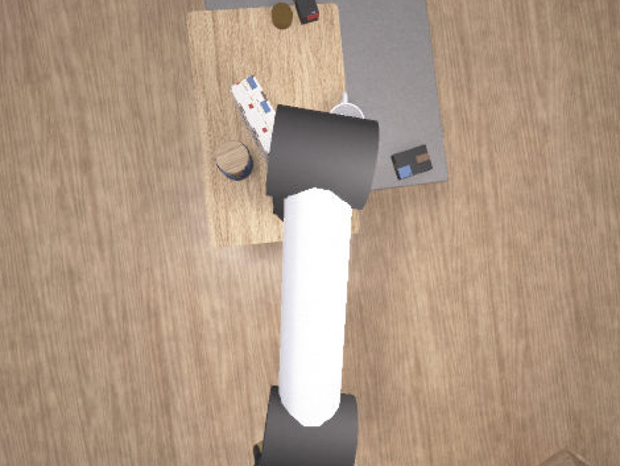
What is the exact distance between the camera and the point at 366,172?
0.49m

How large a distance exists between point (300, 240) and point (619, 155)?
1852 mm

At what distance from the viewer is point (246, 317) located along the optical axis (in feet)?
5.62

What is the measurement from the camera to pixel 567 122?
180.0cm

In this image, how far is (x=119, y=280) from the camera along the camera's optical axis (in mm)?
1687

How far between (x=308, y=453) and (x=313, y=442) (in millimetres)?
15

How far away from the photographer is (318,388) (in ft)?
1.81

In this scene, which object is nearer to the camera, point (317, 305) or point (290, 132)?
point (290, 132)

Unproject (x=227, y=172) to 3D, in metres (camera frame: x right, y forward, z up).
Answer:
(-0.181, 0.985, 0.133)

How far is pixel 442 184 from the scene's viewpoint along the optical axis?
1.77m

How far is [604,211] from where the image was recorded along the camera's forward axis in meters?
1.80

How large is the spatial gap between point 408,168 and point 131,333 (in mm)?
1222

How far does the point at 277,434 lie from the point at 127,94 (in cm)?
152.7

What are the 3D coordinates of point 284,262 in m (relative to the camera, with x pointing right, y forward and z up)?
(-0.032, 0.553, -0.036)

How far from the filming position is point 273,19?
1074 millimetres

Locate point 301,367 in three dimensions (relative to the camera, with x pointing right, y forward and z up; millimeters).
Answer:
(-11, 548, -168)

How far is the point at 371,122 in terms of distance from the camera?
517 mm

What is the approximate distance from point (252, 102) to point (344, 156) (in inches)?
18.87

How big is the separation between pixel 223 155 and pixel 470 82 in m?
1.23
